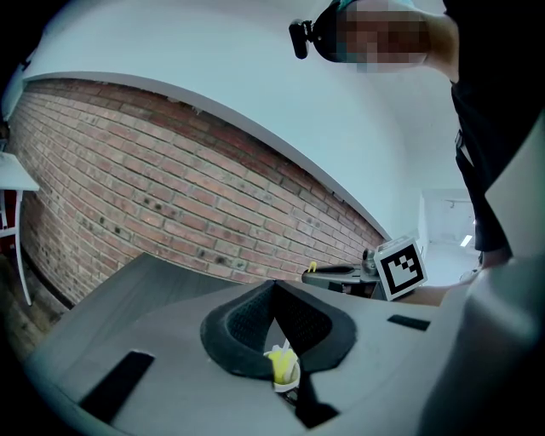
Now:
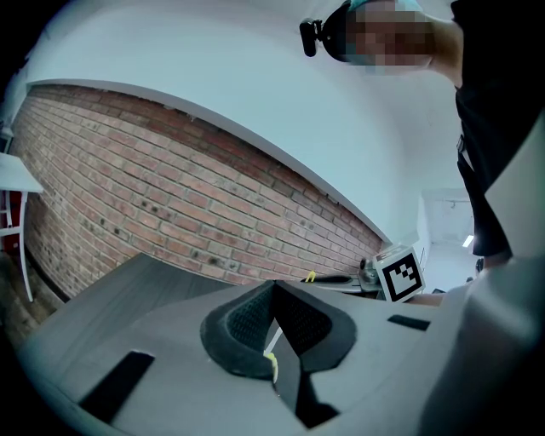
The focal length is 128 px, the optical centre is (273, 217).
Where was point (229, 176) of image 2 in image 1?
[236, 172]
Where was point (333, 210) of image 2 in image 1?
[338, 208]
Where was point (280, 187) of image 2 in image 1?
[288, 185]
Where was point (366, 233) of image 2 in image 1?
[369, 231]
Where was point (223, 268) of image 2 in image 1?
[230, 267]
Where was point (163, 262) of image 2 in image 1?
[167, 262]
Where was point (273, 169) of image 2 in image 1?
[281, 165]
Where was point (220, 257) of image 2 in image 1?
[227, 256]
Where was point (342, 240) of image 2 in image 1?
[346, 238]
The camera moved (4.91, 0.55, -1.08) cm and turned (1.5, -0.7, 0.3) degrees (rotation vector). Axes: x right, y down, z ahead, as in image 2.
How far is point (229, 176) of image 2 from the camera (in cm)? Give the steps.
Match in image 1: (236, 172)
Lens distortion: small
Corrected for the turn = (236, 172) rotated by (-1.5, 0.7, -0.3) degrees = (238, 176)
Parallax in x = 238 - 229 = 9 px, too small to triangulate
Estimated depth ≈ 57.7 cm
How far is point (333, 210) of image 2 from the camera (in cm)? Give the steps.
Match in image 1: (338, 208)
Lens distortion: small
Corrected for the turn = (338, 208) rotated by (-1.5, 0.7, -0.3) degrees = (340, 211)
Parallax in x = 340 - 333 = 7 px, too small to triangulate
Estimated depth ≈ 84.9 cm
